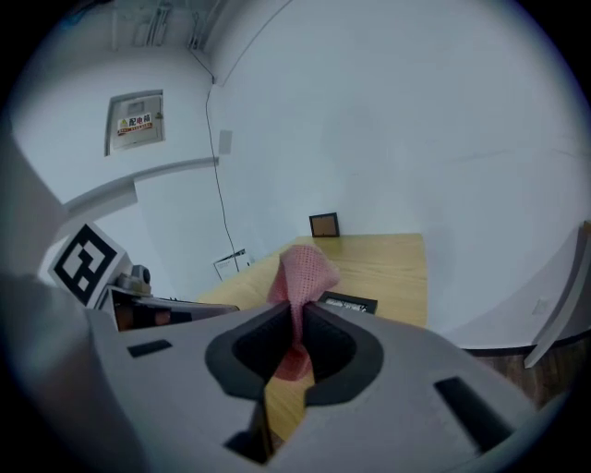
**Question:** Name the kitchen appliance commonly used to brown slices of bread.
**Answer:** A toaster

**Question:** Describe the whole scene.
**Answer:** A fisheye view looks past a grey and black gripper toward a light wooden table in a room with white walls. A pink cloth is at the gripper's fingers, and a small dark-framed object stands on the far part of the table. A black-and-white square marker is on the left, and a panel with a yellow warning sign is on the wall above it.

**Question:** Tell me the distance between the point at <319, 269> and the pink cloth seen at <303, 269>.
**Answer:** Going straight from the point at <319, 269> to the pink cloth seen at <303, 269> covers 0.5 inches.

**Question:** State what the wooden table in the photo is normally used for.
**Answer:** A table is normally used as a flat surface for placing things on or working at.

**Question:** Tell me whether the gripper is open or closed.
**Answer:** Mostly closed, on a pink cloth

